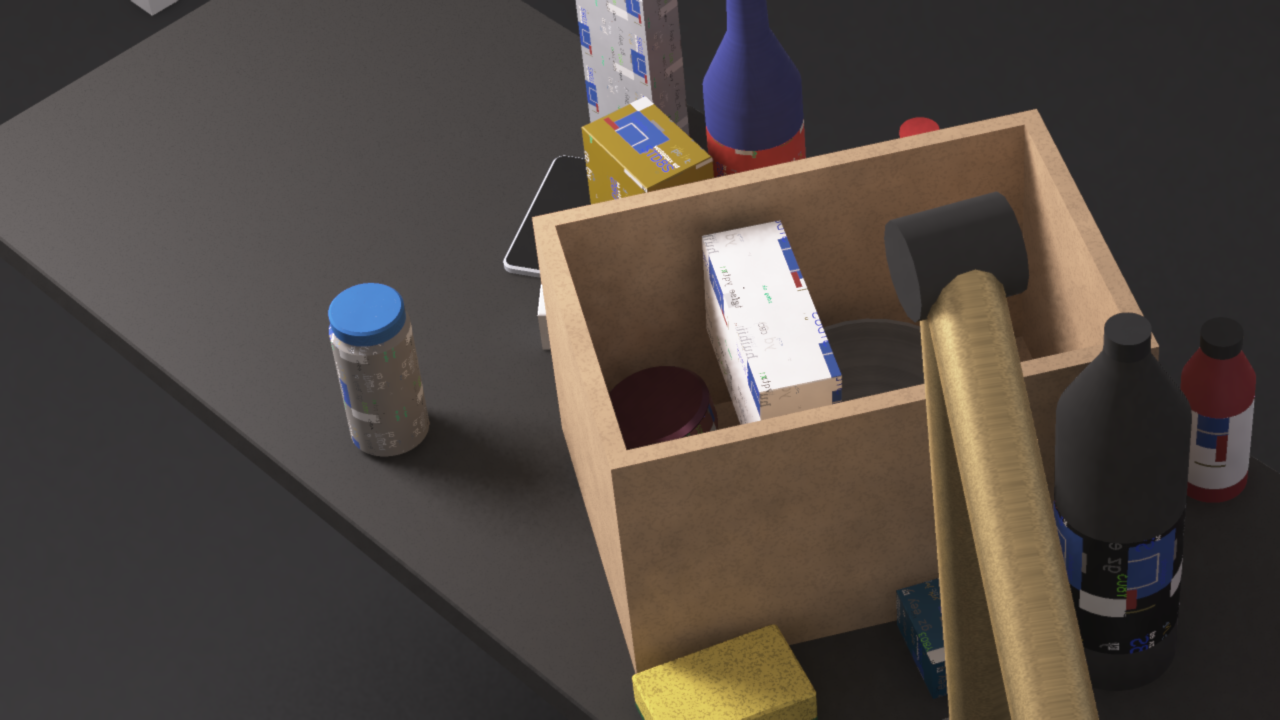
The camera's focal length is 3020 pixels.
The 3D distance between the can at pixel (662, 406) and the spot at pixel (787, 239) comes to 0.16 meters.
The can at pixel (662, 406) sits 2.23 meters from the camera.
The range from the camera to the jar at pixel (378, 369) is 2.25 meters.
